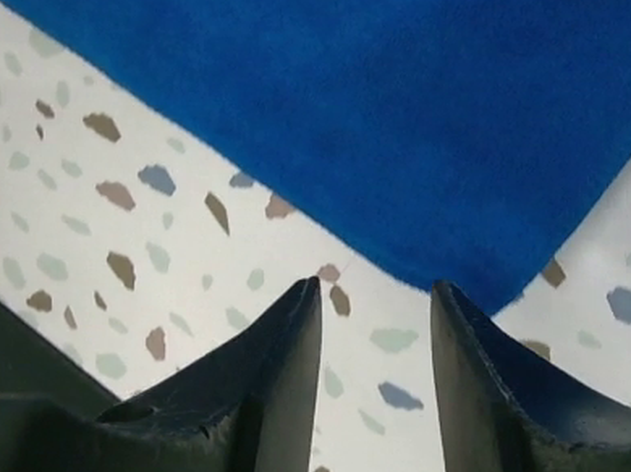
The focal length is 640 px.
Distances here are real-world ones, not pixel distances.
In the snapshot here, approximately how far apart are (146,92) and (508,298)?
0.157 meters

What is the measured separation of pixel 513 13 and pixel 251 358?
130mm

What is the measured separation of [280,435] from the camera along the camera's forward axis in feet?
0.294

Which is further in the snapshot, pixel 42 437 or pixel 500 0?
pixel 500 0

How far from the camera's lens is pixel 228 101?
9.24 inches

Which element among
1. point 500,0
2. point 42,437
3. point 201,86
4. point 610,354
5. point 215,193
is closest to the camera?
point 42,437

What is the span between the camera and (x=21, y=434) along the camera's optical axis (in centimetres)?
3.5

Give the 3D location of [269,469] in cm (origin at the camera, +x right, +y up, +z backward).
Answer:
(-0.6, -2.9, -8.2)

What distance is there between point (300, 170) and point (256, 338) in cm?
13.4

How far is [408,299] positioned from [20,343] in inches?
9.32

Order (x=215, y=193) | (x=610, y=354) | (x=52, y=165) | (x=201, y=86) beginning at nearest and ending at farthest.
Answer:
(x=610, y=354) < (x=201, y=86) < (x=215, y=193) < (x=52, y=165)

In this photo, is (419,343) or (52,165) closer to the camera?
(419,343)

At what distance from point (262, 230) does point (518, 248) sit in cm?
10.2

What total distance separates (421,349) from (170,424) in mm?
187

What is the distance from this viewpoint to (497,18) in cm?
17.7

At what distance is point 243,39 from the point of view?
0.724 feet

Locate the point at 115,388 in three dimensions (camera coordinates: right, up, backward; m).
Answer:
(-0.104, -0.080, -0.349)

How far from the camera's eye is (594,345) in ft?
0.695

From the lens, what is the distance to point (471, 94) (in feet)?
0.626

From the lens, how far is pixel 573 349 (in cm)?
21.6

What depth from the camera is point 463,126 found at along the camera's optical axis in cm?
19.6

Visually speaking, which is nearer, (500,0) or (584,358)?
(500,0)

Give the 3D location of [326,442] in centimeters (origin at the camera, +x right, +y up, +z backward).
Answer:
(0.5, -9.4, -29.3)
